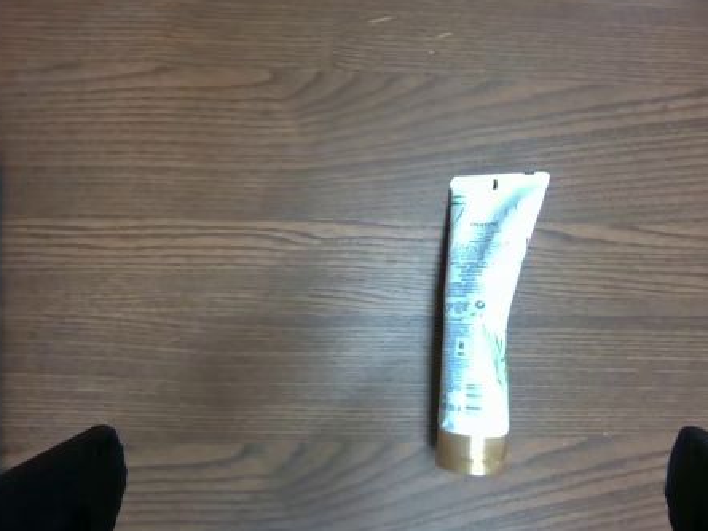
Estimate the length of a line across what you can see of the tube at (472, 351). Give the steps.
Real size ≈ 21.0 cm
Edges: (454, 470), (500, 174)
Size in pixels = sqrt((500 - 454)^2 + (470 - 174)^2) = 300 px
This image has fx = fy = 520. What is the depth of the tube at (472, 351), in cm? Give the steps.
Depth = focal length * real size / size in pixels = 520 * 21.0 / 300 = 36.4 cm
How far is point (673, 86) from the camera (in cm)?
43.4
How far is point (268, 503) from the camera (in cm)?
36.7
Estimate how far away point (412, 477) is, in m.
0.377
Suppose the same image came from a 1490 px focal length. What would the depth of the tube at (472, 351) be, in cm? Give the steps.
Depth = focal length * real size / size in pixels = 1490 * 21.0 / 300 = 104.3 cm
